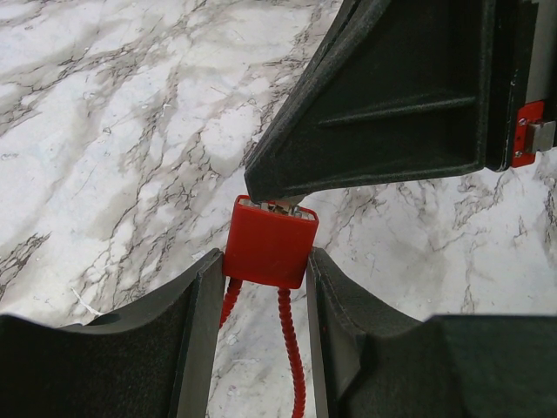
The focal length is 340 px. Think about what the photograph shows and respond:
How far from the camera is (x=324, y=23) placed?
1.300 feet

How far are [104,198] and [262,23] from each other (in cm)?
26.0

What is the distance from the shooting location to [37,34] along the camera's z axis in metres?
0.337

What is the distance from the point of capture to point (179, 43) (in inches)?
13.99

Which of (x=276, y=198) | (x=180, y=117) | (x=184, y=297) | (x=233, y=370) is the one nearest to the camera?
(x=184, y=297)

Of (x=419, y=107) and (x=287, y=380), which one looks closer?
(x=419, y=107)

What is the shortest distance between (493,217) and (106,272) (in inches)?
13.37

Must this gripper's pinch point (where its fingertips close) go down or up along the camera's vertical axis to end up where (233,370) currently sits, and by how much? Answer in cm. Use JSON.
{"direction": "down", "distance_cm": 9.2}

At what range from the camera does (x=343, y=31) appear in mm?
107

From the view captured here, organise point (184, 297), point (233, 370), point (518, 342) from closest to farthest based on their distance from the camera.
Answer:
1. point (518, 342)
2. point (184, 297)
3. point (233, 370)

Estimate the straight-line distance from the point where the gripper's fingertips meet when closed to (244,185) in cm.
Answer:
15.7

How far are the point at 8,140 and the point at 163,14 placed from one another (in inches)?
8.03

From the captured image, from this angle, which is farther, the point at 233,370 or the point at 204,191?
the point at 204,191

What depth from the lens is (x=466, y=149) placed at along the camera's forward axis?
11.1 cm

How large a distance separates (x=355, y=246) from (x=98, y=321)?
0.787 feet

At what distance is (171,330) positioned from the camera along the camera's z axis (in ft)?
0.239

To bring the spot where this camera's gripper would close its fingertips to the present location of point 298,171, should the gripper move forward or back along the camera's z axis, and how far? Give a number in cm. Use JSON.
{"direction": "back", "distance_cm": 2.7}

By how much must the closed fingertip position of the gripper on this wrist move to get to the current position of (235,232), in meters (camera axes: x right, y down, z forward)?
(-0.010, -0.011, -0.018)

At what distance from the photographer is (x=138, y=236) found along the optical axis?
269 millimetres

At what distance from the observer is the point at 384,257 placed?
28.9 cm

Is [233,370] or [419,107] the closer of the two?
[419,107]

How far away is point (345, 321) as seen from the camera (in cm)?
7.1

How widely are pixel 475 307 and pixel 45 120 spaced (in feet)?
1.328

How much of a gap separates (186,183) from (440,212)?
0.756 ft

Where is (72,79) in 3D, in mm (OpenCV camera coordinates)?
(-199, -127, 321)

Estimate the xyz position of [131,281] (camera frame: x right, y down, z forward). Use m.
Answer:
(-0.112, 0.051, 0.255)

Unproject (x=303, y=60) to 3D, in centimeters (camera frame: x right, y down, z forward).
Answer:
(2.3, -16.5, 36.8)
